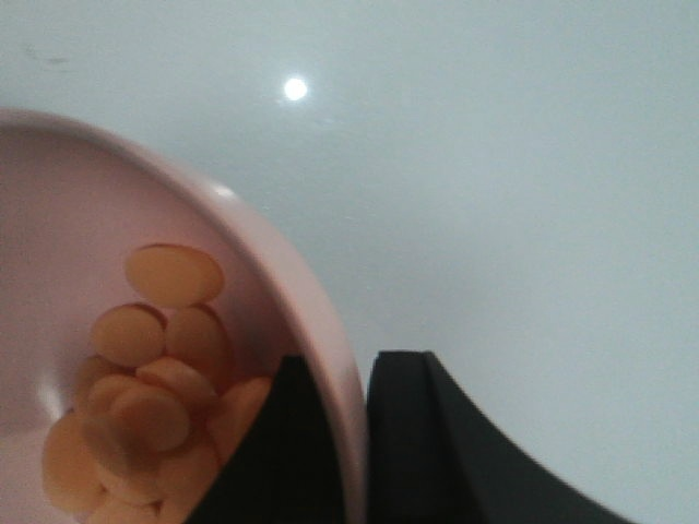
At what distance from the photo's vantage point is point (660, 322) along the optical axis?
0.270 m

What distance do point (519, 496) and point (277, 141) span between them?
269mm

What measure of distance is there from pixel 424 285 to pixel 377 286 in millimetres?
24

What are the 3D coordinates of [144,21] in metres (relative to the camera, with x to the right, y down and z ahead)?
(-0.133, -0.146, 0.343)

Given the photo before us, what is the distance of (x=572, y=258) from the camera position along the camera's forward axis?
0.915 ft

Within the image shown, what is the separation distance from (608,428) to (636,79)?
0.187m

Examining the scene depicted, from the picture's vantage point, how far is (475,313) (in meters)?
0.274

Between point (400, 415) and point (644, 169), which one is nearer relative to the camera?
point (400, 415)

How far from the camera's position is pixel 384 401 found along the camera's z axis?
10.0 cm

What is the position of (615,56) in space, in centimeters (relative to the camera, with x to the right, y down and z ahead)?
(14.6, -10.9, 30.1)

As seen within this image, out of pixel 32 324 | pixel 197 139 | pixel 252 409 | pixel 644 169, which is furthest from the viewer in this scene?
pixel 197 139

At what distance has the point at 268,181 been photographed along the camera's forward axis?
0.307 m

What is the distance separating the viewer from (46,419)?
15.5 cm

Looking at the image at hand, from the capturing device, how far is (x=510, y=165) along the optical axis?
292 mm

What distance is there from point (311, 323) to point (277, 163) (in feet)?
0.627

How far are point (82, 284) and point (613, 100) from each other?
0.910 ft

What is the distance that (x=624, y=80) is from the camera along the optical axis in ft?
0.977

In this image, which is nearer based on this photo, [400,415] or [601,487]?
[400,415]

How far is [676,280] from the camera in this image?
0.273 meters

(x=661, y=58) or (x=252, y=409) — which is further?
(x=661, y=58)

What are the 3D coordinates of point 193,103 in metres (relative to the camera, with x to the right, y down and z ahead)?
(-0.097, -0.090, 0.327)

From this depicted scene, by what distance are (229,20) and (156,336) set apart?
0.826ft

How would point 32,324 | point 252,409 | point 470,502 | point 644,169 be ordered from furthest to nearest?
point 644,169 > point 32,324 > point 252,409 > point 470,502
